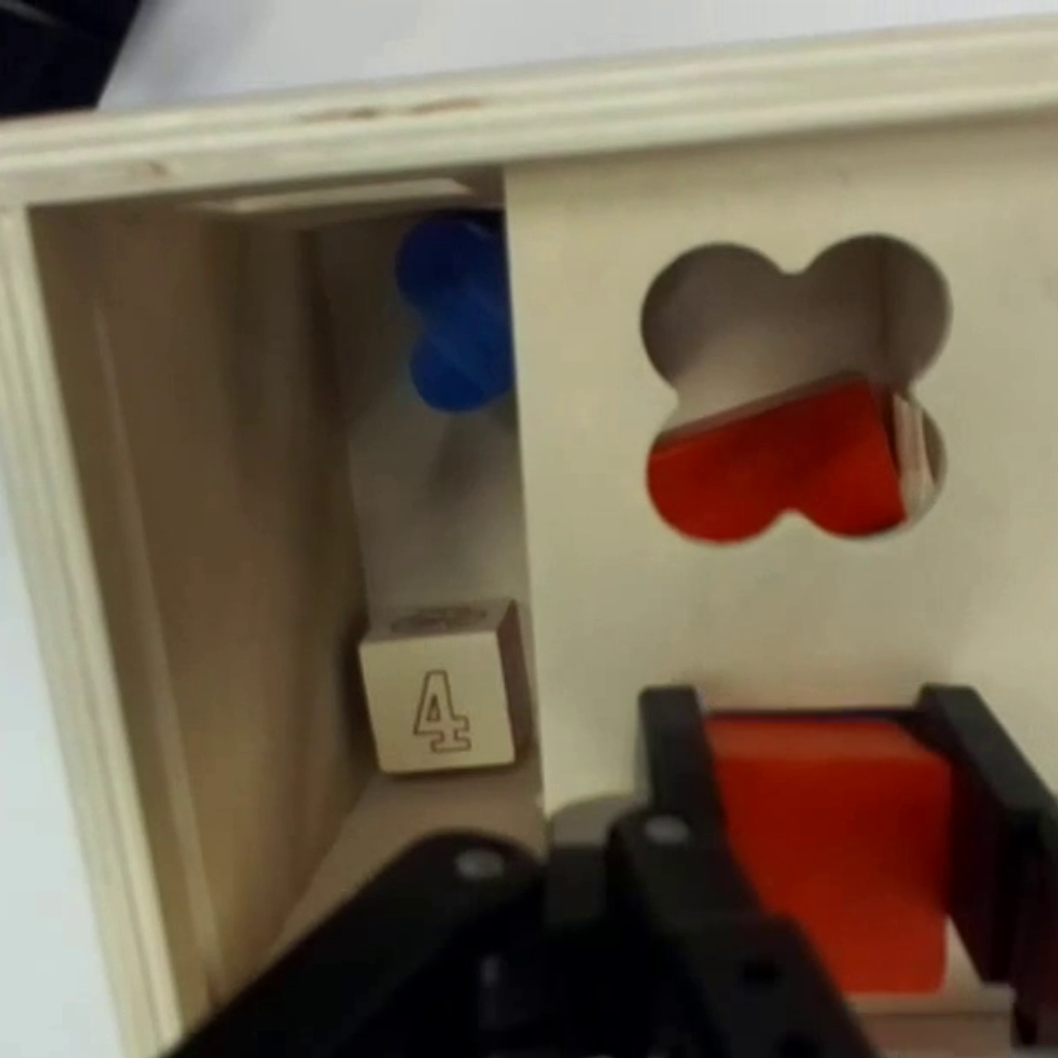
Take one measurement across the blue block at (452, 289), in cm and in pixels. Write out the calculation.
Physical size: about 3.7 cm
Edges: (446, 215), (464, 413)
Size in pixels = sqrt((464 - 446)^2 + (413 - 215)^2) = 199 px
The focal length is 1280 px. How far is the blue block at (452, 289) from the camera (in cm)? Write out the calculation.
Depth = focal length * physical size / size in pixels = 1280 * 3.7 / 199 = 23.8 cm
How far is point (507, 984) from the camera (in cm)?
11.6
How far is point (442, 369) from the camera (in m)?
0.243
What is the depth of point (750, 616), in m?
0.174
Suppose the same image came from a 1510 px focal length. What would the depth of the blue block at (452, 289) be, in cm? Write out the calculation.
Depth = focal length * physical size / size in pixels = 1510 * 3.7 / 199 = 28.1 cm
